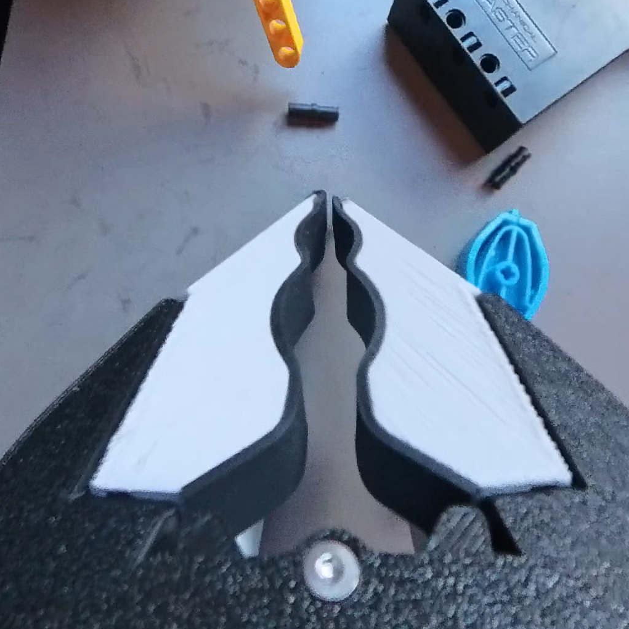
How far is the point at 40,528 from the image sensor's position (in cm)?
6.4

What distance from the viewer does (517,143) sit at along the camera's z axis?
15.8 centimetres

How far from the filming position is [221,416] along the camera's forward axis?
0.249 feet

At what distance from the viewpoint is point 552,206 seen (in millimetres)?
159

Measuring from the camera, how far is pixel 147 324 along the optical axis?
92mm

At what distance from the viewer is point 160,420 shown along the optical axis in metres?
0.075

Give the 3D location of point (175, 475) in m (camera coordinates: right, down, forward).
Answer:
(-0.018, 0.020, 0.069)

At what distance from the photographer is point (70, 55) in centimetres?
14.9

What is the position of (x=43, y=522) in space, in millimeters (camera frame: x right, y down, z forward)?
(-32, 24, 65)

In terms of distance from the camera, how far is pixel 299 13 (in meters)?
0.153

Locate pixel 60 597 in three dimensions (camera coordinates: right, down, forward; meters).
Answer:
(-0.027, 0.029, 0.058)

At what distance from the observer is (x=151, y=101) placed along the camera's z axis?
0.151m
